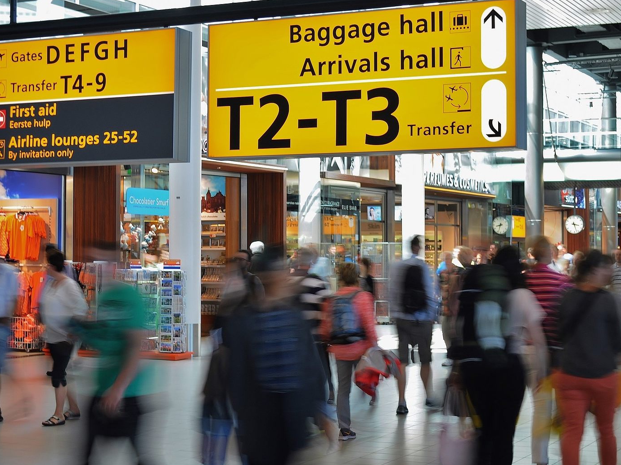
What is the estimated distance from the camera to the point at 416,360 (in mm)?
16021

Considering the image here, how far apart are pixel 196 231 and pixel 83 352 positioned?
8.86 ft

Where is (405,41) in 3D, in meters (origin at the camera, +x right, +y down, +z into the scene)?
(0.74, -1.50, 7.14)

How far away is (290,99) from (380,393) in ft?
19.2

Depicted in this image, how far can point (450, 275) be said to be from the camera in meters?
15.2

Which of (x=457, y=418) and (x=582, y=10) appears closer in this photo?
(x=457, y=418)

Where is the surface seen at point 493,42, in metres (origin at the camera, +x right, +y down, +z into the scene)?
(1.38, -1.44, 6.93)

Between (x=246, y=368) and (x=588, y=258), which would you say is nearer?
(x=246, y=368)

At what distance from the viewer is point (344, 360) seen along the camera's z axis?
8.85m

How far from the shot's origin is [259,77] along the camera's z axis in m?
7.55

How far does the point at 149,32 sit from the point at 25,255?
31.2 feet

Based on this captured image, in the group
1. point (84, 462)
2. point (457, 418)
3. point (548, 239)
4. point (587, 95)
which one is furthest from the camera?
point (587, 95)

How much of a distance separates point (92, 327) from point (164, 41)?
3096mm

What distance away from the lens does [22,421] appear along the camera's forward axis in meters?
9.81

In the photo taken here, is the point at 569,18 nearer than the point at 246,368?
No

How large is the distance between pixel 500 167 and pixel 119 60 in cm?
2674

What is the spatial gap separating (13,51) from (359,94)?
3299mm

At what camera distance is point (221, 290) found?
18.6 meters

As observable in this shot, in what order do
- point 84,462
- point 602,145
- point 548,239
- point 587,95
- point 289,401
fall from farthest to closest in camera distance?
point 587,95 > point 602,145 > point 548,239 > point 84,462 > point 289,401

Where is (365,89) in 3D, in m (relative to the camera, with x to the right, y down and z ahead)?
(0.44, -1.14, 7.27)

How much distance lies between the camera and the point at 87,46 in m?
7.93

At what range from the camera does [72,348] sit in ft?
31.9

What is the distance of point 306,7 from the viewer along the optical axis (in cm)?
636
